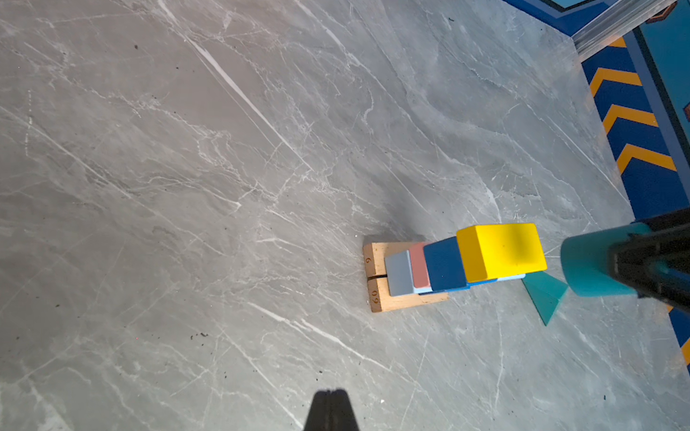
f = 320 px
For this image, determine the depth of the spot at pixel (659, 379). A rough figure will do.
45 cm.
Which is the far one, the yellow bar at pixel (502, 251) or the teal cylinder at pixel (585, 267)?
The yellow bar.
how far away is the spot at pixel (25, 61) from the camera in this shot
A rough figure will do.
19 cm.
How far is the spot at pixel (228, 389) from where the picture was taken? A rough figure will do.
19 cm.
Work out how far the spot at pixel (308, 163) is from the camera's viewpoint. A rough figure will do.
27 cm.
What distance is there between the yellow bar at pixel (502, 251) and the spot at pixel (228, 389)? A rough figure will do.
19 cm.
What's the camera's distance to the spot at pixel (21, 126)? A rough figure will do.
18 cm.
